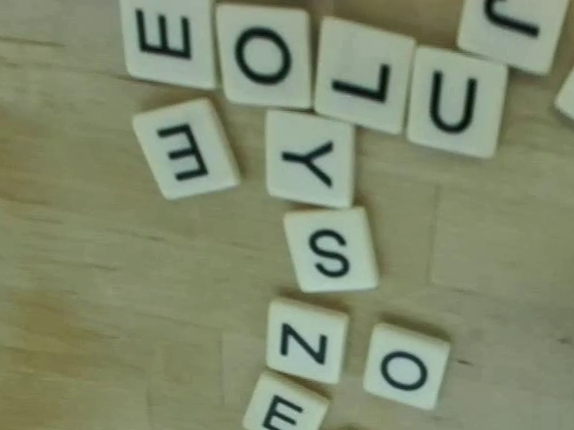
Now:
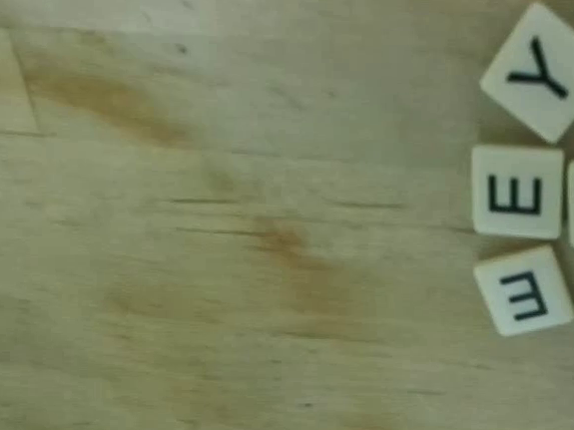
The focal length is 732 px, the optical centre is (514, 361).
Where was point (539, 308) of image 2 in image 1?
[199, 168]
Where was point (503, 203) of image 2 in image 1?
[153, 42]
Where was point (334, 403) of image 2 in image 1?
[5, 276]
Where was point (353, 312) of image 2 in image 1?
[17, 167]
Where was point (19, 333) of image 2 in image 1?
out of view
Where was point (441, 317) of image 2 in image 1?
[109, 178]
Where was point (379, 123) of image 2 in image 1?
out of view
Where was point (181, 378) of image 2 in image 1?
out of view
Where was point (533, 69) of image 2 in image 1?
out of view
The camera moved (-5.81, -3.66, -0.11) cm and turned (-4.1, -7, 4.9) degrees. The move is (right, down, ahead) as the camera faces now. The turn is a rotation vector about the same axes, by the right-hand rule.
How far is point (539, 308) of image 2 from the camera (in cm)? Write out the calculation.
In image 1: (199, 168)
Lens distortion: small
Corrected for the turn = (199, 168) rotated by (4.1, 7, -4.9) degrees = (278, 144)
Shift in x = 278 - 539 = -261 px
Pixels from centre = 278 - 514 = -236 px
Depth = (focal length × move right - pixels from centre × move ahead) / shift = (732 × (-5.81) - (-236) × (-0.11)) / (-261) = (-4252.92 - 25.96) / (-261) = -4278.88 / (-261) = 16.4 cm
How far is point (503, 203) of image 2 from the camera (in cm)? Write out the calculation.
In image 1: (153, 42)
Lens distortion: small
Corrected for the turn = (153, 42) rotated by (4.1, 7, -4.9) degrees = (222, 25)
Shift in x = 222 - 503 = -281 px
Pixels from centre = 222 - 514 = -292 px
Depth = (focal length × move right - pixels from centre × move ahead) / shift = (732 × (-5.81) - (-292) × (-0.11)) / (-281) = (-4252.92 - 32.12) / (-281) = -4285.04 / (-281) = 15.2 cm
